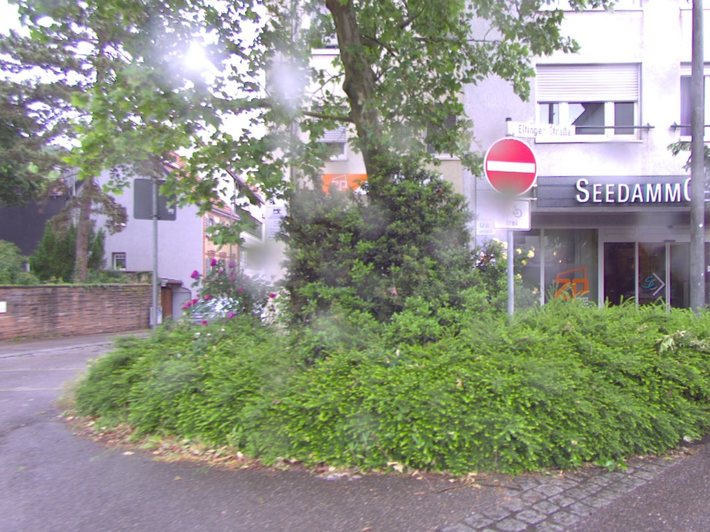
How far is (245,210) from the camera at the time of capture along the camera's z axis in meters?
6.92

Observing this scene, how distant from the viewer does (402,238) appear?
617cm

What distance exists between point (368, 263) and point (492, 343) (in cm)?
250

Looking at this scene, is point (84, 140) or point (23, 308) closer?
point (84, 140)

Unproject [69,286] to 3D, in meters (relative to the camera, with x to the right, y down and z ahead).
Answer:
(-11.84, 0.85, 23.00)

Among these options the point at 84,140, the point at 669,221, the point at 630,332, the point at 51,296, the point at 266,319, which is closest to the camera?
the point at 630,332

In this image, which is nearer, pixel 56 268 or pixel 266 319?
pixel 266 319

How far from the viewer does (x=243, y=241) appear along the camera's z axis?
6.67 m

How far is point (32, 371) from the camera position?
1121 cm

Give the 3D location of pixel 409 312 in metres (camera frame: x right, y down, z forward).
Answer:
(0.56, 0.46, 5.29)

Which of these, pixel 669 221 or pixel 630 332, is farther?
pixel 669 221

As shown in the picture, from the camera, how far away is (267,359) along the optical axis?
17.8 feet

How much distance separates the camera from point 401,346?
5012 mm

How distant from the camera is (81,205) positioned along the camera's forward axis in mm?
24372

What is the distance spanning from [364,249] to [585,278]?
9107mm

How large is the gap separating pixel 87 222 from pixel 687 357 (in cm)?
2357

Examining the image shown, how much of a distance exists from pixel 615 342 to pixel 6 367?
1294 centimetres

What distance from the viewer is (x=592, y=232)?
527 inches

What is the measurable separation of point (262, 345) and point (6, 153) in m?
23.4

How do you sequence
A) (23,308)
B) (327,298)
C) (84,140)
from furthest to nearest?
(23,308)
(84,140)
(327,298)

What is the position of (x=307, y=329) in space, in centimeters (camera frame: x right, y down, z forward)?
(-51, 68, 587)

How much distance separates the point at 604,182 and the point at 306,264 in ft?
23.0

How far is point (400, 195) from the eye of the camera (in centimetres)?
617
